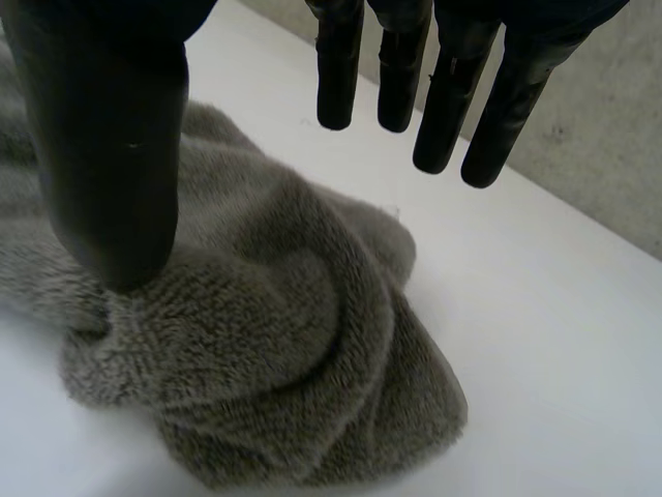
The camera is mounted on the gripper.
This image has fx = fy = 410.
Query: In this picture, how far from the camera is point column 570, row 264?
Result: 43.1cm
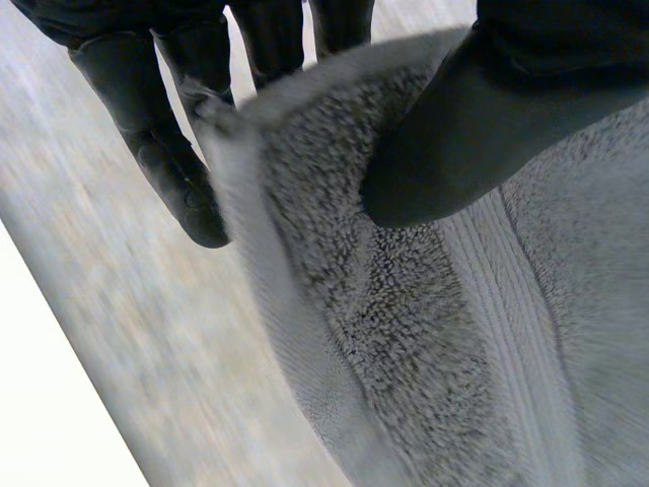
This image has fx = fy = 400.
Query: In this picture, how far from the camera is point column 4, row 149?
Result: 51.0cm
